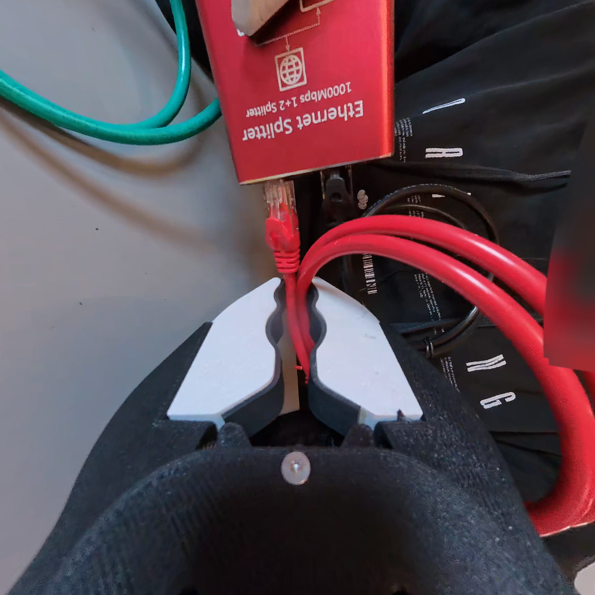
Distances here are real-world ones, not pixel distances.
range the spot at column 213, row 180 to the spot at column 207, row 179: 0.006 meters.
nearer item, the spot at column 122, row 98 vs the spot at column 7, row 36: The spot at column 7, row 36.
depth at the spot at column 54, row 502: 0.097 meters.
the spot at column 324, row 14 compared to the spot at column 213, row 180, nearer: The spot at column 324, row 14.
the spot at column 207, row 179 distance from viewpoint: 0.166 meters.
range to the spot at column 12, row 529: 0.087 meters.
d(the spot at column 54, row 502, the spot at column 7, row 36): 0.174 meters.
